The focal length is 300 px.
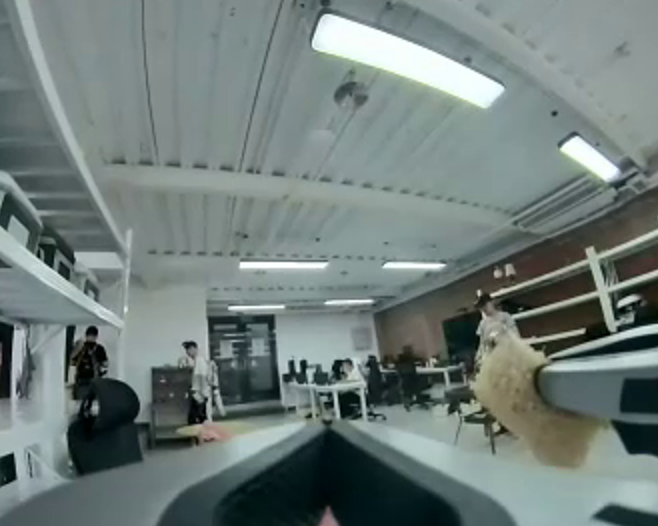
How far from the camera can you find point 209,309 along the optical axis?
16.742 ft

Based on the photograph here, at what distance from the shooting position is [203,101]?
6.112ft

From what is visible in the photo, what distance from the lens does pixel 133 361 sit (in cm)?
412.4

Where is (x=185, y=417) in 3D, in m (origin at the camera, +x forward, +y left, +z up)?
(4.202, 2.290, -2.435)

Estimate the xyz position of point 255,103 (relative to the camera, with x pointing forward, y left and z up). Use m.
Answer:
(1.965, 0.517, 1.129)

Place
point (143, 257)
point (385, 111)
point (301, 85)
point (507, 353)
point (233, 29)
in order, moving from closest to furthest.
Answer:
point (507, 353) → point (233, 29) → point (301, 85) → point (385, 111) → point (143, 257)

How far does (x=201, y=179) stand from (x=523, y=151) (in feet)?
10.32

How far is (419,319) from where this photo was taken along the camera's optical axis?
18.862ft

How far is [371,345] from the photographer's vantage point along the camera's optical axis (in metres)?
5.89

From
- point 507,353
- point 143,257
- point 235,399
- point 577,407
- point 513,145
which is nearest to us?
point 577,407

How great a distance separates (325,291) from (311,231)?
70.06 inches

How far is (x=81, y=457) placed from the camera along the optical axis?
0.58m

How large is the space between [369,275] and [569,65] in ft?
14.02

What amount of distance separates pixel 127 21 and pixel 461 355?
594.9 centimetres

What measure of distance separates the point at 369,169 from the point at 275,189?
92.7cm

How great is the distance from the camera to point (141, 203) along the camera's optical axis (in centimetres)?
278.4

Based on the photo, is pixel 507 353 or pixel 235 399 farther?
pixel 235 399

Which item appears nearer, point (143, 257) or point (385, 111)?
point (385, 111)

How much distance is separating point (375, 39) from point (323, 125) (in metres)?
1.05

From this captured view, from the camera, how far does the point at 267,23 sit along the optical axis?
1421mm

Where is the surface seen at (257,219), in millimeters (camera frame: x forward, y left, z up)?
(3491, 846, 522)

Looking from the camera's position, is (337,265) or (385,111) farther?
(337,265)

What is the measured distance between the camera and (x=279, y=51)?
5.262ft
